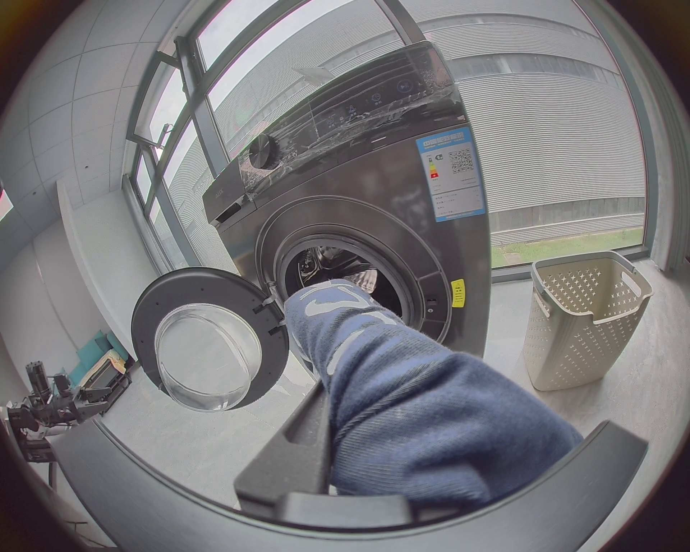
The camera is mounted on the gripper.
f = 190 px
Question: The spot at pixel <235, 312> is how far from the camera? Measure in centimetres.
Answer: In this image, the depth of the spot at pixel <235, 312> is roughly 42.4 centimetres.

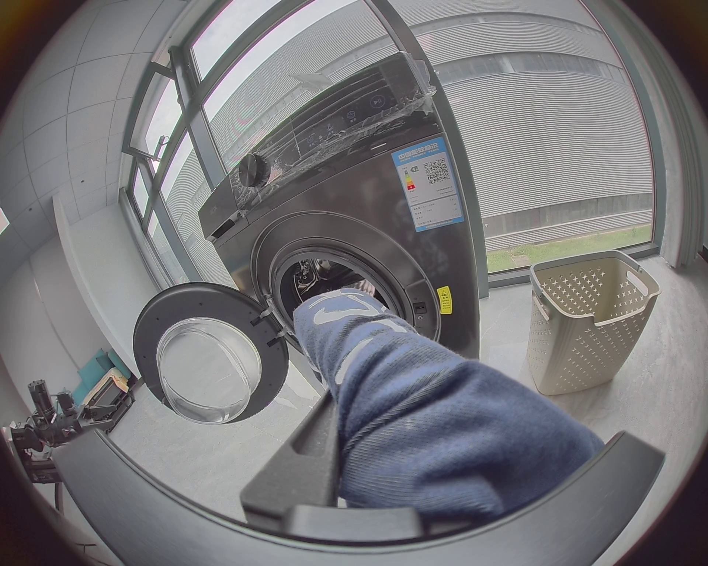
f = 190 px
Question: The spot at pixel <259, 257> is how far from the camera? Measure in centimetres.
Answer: In this image, the depth of the spot at pixel <259, 257> is roughly 41.1 centimetres.

